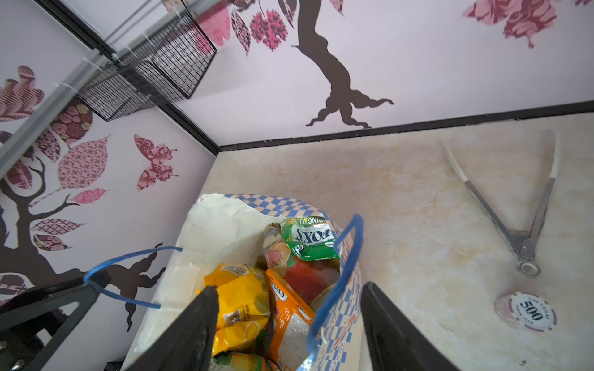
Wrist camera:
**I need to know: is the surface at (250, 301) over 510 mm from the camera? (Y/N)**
N

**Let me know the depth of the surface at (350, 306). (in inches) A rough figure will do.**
about 9 in

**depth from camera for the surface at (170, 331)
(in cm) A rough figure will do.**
about 7 cm

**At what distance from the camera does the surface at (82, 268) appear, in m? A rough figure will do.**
about 0.57 m

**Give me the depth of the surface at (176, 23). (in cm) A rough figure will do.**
about 46 cm

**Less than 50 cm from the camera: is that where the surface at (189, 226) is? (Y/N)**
Y

